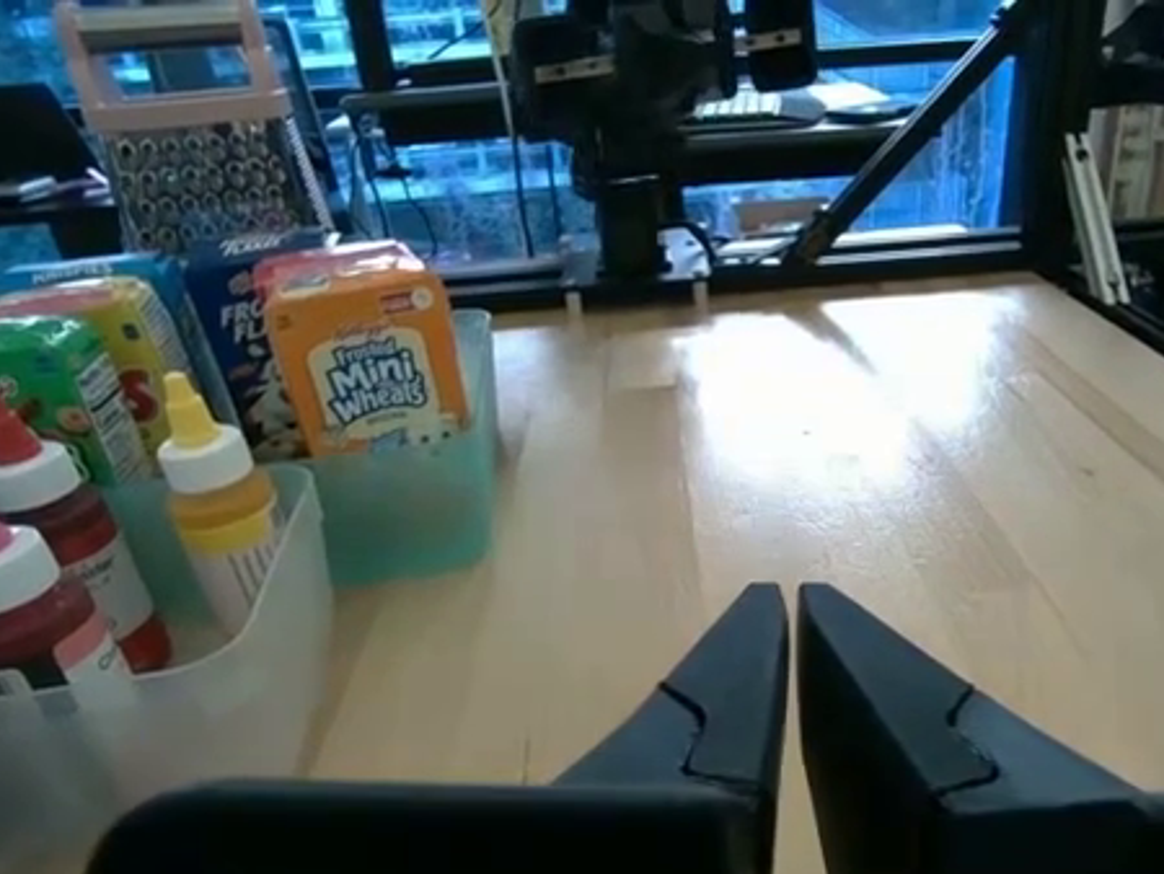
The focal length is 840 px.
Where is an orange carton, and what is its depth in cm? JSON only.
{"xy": [363, 337], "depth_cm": 36.8}
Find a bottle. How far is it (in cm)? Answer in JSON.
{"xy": [40, 495], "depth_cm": 28.7}
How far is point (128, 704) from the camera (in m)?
0.234
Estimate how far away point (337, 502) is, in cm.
35.5
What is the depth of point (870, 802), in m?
0.071
